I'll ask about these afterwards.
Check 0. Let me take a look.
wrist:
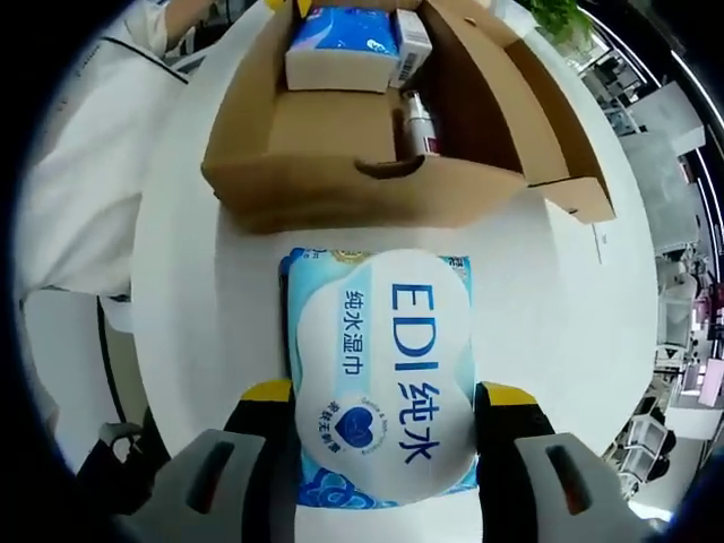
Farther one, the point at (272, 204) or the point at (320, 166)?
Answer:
The point at (272, 204).
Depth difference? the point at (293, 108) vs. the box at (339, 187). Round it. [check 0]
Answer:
6 cm.
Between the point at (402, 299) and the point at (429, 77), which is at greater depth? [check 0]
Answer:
The point at (429, 77).
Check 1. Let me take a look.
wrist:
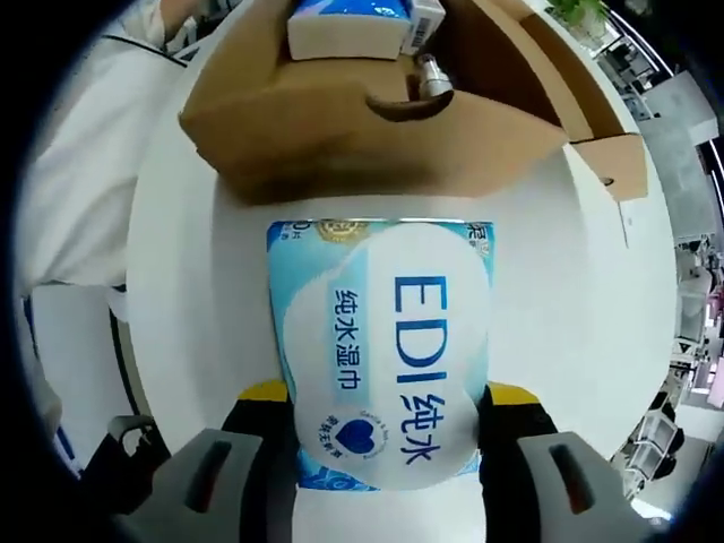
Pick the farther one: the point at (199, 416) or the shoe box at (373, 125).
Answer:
The point at (199, 416).
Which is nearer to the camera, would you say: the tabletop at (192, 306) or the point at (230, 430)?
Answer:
The point at (230, 430).
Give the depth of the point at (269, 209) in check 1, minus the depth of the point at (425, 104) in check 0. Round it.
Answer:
-3 cm.
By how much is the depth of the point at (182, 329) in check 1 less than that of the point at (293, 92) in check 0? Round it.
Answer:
5 cm.
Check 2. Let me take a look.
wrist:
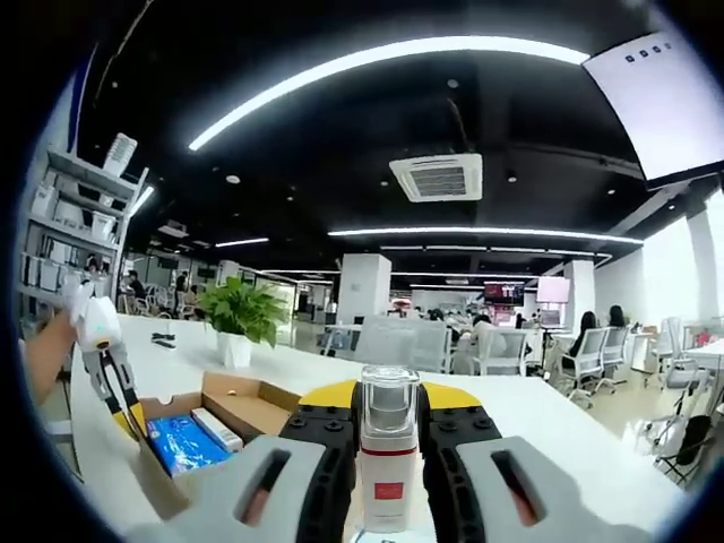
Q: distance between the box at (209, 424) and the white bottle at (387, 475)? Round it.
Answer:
31 cm.
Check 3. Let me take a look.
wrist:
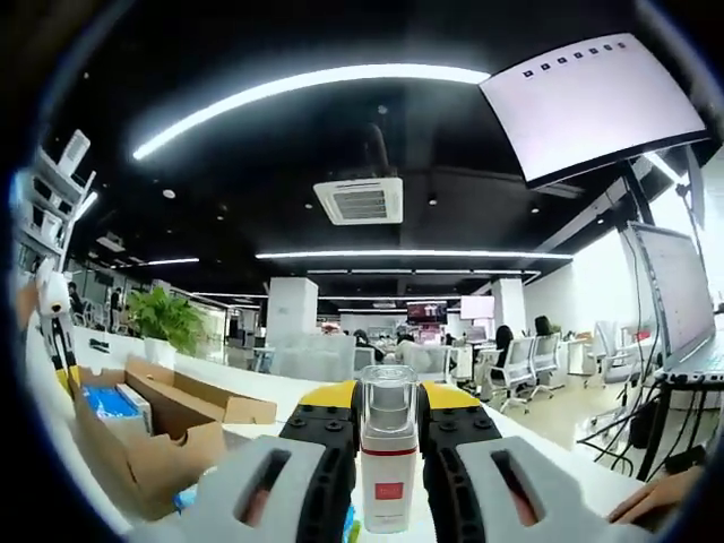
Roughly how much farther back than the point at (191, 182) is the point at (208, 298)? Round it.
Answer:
289 cm.
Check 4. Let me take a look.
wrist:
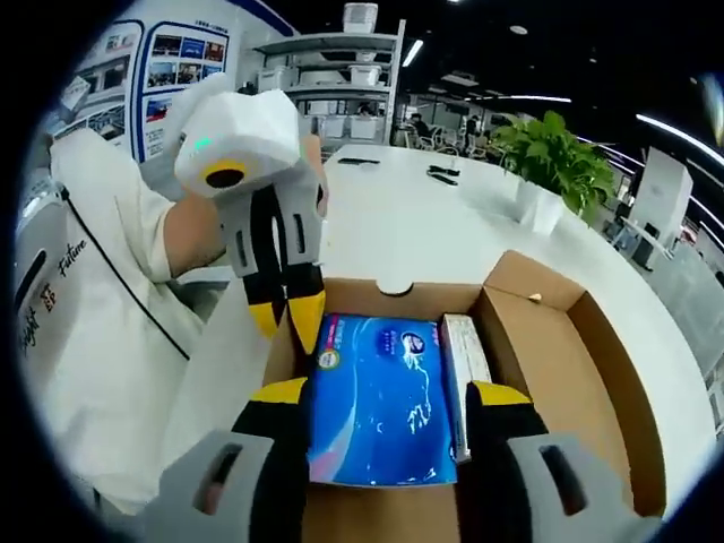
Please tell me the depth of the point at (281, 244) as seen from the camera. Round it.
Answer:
15 cm.
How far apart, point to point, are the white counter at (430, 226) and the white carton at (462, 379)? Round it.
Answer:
38 cm.
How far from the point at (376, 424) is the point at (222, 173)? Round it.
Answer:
17 cm.
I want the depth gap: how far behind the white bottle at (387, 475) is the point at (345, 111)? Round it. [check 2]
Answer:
172 cm.
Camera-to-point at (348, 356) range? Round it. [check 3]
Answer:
116 cm.
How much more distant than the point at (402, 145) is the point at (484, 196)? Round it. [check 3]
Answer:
72 cm.
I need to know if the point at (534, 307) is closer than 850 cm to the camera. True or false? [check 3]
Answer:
True.
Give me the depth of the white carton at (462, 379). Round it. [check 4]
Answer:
15 cm.
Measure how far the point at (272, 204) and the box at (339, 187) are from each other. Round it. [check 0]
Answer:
4 cm.
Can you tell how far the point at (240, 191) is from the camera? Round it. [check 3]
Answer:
254 cm.
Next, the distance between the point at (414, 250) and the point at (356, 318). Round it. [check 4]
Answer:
24 cm.
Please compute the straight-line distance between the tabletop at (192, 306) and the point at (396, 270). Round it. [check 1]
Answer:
14 cm.
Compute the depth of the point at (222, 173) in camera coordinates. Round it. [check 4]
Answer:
10 cm.
